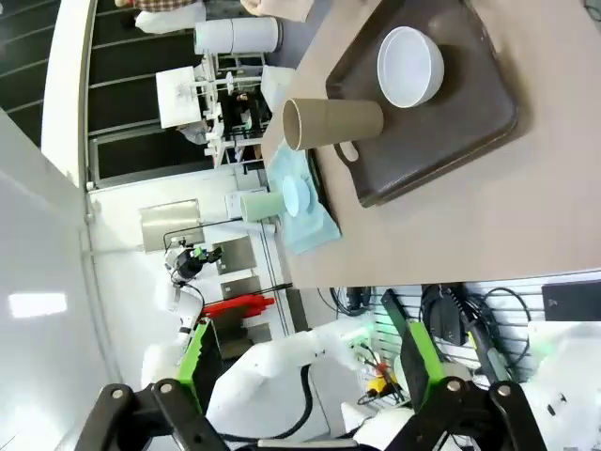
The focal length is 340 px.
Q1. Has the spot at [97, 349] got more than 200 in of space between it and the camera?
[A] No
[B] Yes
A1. [A] No

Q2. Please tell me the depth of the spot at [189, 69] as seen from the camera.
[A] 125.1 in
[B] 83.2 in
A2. [A] 125.1 in

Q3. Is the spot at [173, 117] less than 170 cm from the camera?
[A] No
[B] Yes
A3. [A] No

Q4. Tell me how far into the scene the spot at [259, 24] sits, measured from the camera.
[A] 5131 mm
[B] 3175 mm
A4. [B] 3175 mm

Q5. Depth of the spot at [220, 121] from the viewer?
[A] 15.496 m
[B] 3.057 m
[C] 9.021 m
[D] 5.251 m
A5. [B] 3.057 m

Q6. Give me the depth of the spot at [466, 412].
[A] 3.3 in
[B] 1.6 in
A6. [A] 3.3 in

